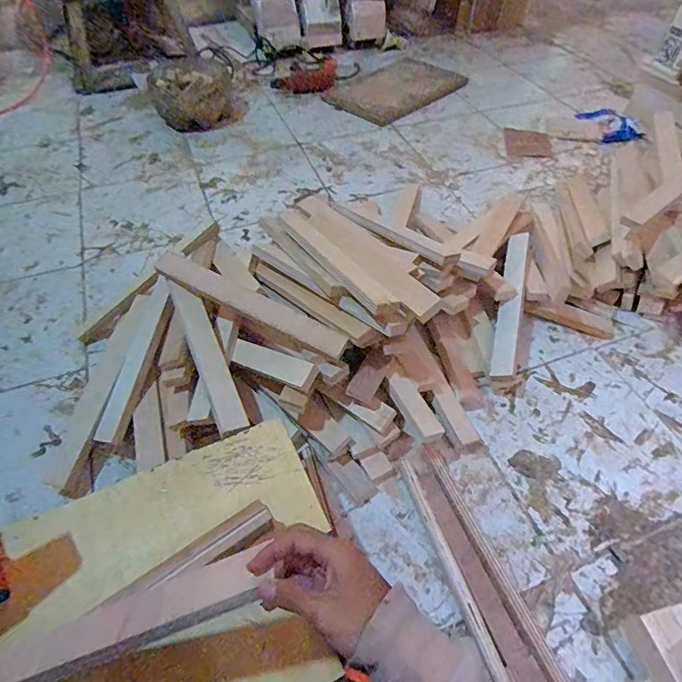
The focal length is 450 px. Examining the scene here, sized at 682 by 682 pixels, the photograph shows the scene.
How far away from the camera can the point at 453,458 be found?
0.709 metres

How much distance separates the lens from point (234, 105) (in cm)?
139.0

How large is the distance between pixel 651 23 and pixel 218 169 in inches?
74.74

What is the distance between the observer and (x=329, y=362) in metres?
0.667

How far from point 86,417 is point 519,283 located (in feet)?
2.618

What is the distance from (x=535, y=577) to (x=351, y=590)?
0.404m

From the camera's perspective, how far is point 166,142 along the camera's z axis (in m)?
1.295

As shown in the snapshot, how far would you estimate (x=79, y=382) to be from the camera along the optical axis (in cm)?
81.2

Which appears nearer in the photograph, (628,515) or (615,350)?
(628,515)

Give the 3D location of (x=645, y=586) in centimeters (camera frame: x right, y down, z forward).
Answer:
(40.6, 32.7, 60.0)

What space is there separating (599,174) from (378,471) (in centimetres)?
100.3

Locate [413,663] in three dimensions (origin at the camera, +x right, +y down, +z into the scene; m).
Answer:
(0.048, 0.215, 0.301)

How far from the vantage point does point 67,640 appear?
45.1 cm

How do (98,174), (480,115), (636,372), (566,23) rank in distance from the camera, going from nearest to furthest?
(636,372)
(98,174)
(480,115)
(566,23)

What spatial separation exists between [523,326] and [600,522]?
0.362 meters

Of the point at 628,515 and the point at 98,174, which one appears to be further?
the point at 98,174

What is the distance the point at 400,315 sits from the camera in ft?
2.084

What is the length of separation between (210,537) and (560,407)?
595 millimetres

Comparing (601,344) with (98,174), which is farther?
(98,174)

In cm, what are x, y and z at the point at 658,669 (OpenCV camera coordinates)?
(37.5, 38.7, 53.0)

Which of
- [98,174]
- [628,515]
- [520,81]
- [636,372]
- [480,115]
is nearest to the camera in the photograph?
[628,515]

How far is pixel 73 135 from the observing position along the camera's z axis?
129.5cm

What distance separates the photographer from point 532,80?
1.561m
